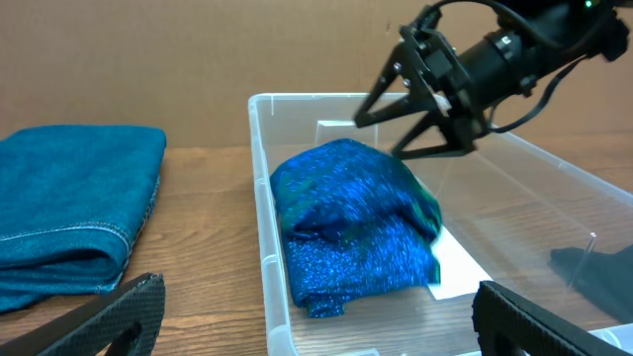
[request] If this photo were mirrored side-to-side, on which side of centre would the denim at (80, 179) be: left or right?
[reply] Right.
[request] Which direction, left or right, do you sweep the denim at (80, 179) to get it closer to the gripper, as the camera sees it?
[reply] Right.
